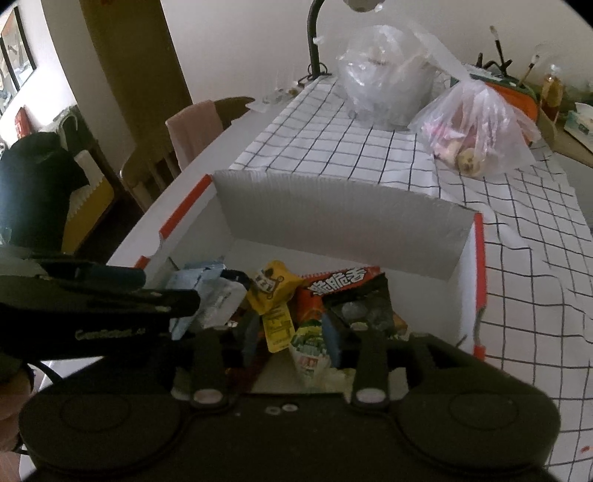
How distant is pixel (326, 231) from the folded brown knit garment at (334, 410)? No folded brown knit garment in this image.
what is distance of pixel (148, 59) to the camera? ~166.8 centimetres.
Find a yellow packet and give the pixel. (276, 319)
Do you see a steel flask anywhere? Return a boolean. False
